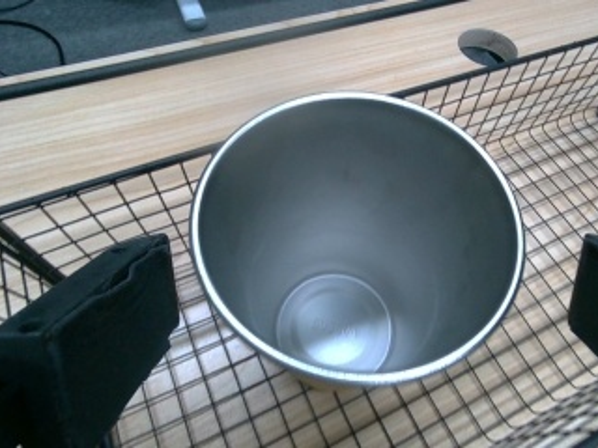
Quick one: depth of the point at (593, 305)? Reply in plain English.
The distance from the camera to the point at (593, 305) comes out to 74 millimeters.
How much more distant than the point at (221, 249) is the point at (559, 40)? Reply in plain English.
The point at (559, 40) is farther from the camera than the point at (221, 249) by 207 millimeters.
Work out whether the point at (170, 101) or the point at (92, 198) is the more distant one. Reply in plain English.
Between the point at (170, 101) and the point at (92, 198), the more distant from the lens is the point at (170, 101).
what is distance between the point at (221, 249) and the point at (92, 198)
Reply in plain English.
Straight-line distance, the point at (221, 249) to the point at (92, 198): 160 millimeters.
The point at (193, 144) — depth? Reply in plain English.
From where the picture was taken, the point at (193, 144) is about 264 millimeters away.
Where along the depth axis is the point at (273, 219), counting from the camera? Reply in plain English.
Measured from the camera, the point at (273, 219) is 157 millimeters away.
